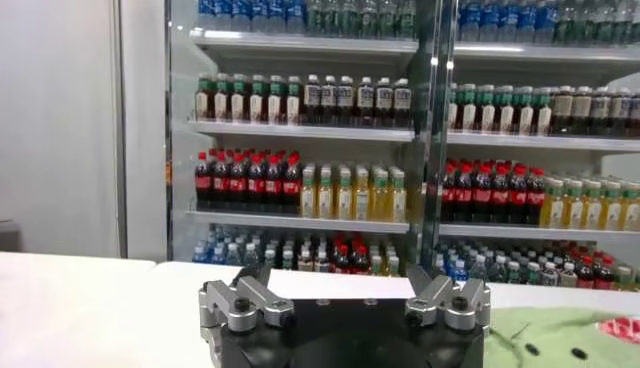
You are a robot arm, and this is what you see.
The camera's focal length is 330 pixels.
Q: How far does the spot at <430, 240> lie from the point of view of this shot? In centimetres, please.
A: 121.8
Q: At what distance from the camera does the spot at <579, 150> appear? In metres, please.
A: 1.579
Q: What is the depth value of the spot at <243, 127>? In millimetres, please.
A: 1290
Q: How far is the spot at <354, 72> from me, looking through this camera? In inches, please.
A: 60.2
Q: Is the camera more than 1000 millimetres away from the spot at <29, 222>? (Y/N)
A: Y
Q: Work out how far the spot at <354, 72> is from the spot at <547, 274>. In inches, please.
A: 46.1
